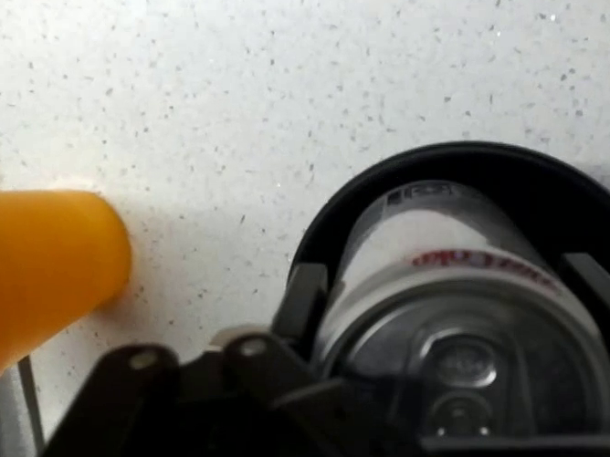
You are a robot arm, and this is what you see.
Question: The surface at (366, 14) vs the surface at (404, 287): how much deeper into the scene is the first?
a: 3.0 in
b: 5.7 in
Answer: b

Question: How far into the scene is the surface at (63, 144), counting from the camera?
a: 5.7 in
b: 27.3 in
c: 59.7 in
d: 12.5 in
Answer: d

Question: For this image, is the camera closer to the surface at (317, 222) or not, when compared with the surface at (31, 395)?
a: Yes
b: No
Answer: a

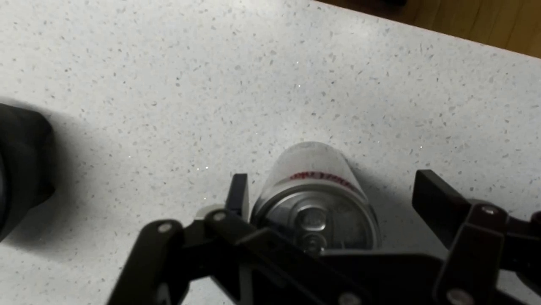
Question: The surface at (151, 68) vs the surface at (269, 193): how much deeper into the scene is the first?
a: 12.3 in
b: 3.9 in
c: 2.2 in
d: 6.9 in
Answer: b

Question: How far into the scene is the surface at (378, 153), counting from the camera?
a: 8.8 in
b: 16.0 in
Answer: a

